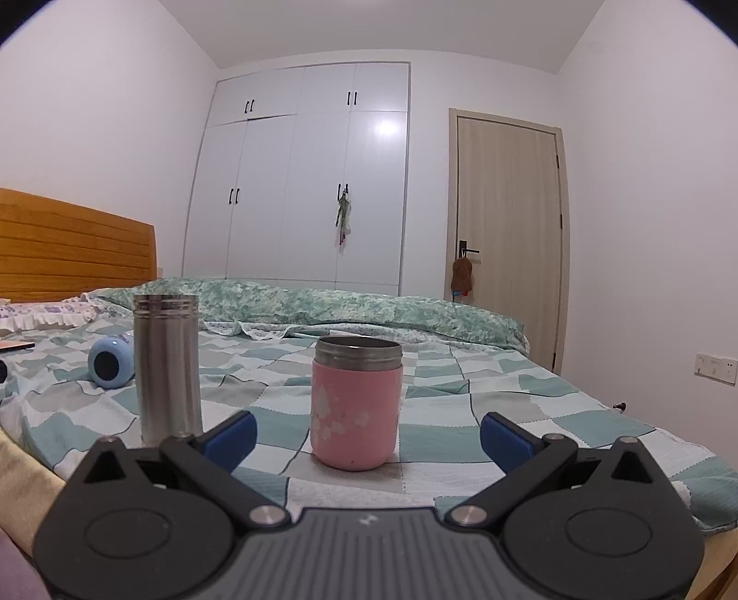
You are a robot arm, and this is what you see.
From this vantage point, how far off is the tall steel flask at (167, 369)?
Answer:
That's 25.1 centimeters.
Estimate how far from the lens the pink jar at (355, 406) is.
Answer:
Its depth is about 27.9 centimeters.
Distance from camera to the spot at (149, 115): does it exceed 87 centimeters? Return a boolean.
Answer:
True
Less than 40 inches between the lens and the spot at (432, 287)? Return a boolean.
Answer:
False
